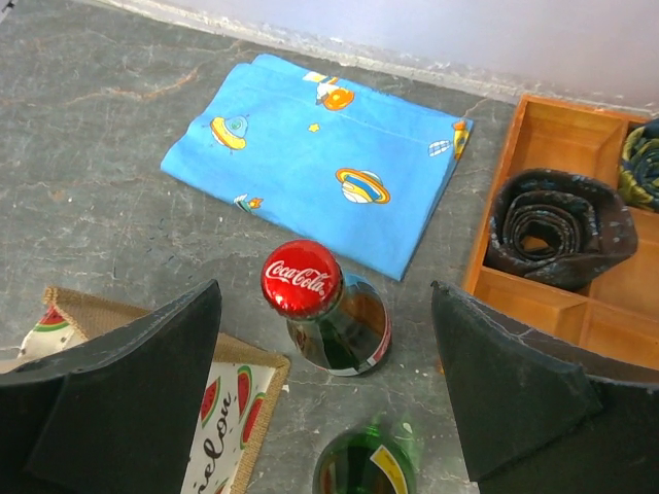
Q: Estimate the distance from the camera to pixel (178, 200). (Unit: meters)
A: 0.437
Q: Pixel (459, 23) is less than 0.8 m from camera, true? (yes/no)
A: Yes
Q: What margin of depth does pixel (149, 106) have over pixel (316, 381) (meters)?
A: 0.129
Q: Would you say pixel (80, 53) is behind pixel (419, 283), depth-wise, from the camera's view? (yes/no)
A: Yes
Q: Tell me how far into the scene pixel (408, 38) sits, measured from the camera. (Unit: meters)
A: 0.403
